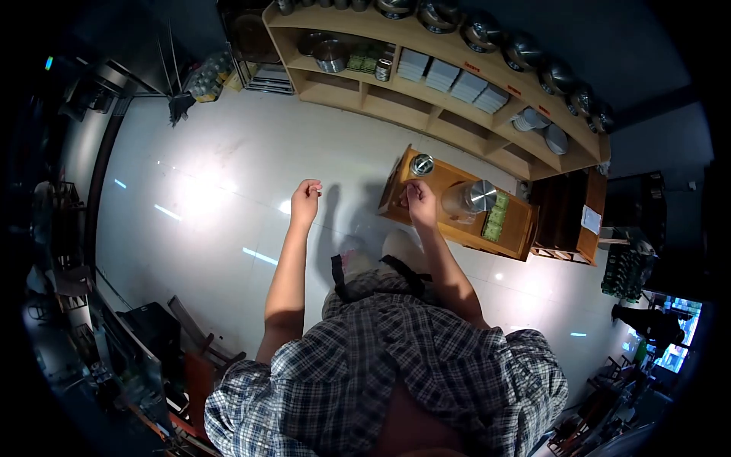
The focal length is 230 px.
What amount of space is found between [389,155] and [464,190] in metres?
0.86

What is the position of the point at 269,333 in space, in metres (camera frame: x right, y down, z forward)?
(-0.174, 0.208, 0.367)

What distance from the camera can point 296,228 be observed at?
0.47 meters

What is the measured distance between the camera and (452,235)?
0.86 metres

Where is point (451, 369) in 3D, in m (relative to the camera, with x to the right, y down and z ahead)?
(0.088, 0.152, 0.189)

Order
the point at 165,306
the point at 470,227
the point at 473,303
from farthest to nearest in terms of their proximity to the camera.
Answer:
the point at 165,306 > the point at 470,227 > the point at 473,303

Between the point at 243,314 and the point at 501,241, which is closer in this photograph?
the point at 501,241

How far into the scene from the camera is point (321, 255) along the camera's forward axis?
1.44 metres

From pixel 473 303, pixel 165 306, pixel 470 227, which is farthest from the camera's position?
pixel 165 306

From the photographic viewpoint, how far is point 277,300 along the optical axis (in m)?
0.41

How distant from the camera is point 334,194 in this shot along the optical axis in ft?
4.84

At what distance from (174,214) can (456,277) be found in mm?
2080

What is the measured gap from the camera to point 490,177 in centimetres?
153.0

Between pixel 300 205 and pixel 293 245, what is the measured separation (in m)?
0.09

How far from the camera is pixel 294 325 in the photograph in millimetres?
398

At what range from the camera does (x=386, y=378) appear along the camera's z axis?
0.626 ft

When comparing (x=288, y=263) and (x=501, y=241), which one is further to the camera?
(x=501, y=241)

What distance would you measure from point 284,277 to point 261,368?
0.23m

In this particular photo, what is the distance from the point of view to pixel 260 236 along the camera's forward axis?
1.50 meters

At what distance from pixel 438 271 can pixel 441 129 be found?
1298mm

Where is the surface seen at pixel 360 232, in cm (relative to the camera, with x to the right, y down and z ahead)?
(-2.8, 7.8, 147.0)

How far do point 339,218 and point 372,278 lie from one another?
0.98 m
